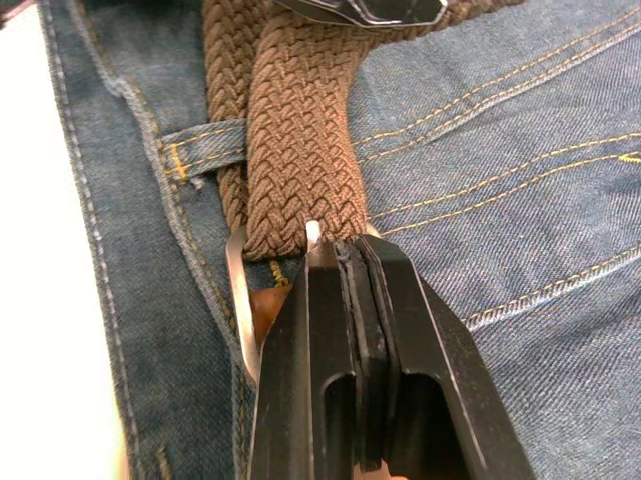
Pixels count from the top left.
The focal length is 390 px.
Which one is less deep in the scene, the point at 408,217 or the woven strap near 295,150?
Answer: The woven strap near 295,150
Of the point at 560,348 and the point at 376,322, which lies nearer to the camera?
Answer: The point at 376,322
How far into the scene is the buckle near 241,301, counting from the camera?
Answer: 3.8 inches
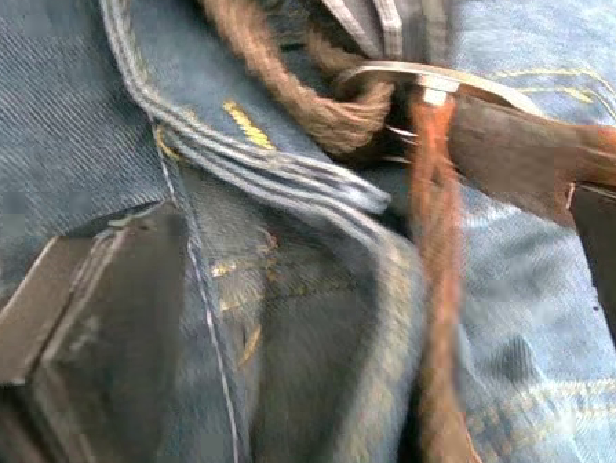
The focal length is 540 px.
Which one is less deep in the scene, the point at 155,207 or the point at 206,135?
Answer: The point at 155,207
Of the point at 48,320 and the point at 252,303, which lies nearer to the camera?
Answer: The point at 48,320
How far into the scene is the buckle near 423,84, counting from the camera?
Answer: 4.2 inches
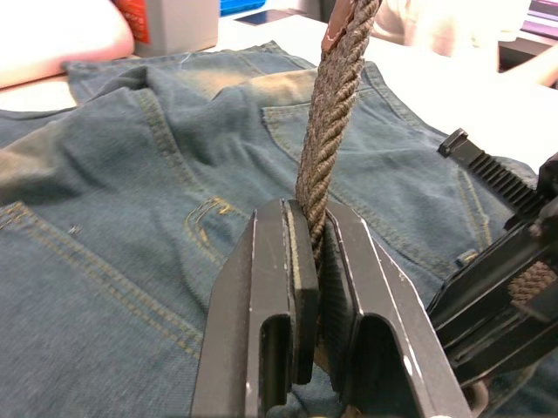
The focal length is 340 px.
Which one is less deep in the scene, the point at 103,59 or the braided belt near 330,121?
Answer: The braided belt near 330,121
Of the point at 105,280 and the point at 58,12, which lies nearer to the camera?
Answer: The point at 105,280
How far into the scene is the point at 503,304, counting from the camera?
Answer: 4.4 inches
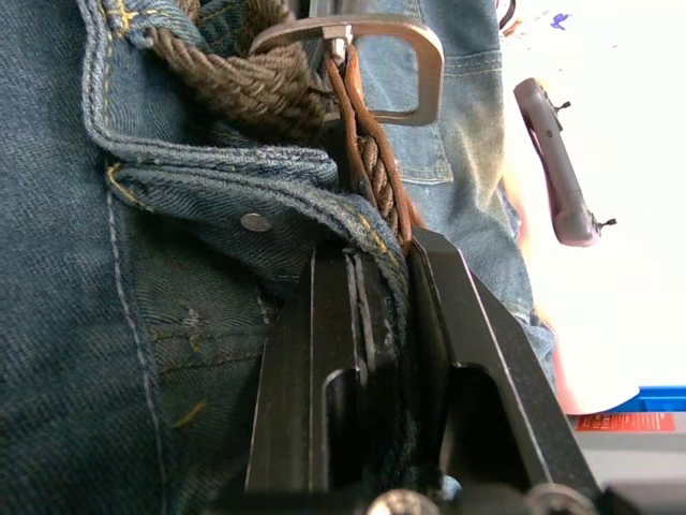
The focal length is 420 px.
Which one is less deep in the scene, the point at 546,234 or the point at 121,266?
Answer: The point at 121,266
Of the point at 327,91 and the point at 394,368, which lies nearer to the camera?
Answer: The point at 394,368
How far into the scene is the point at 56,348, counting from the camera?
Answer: 2.9 inches
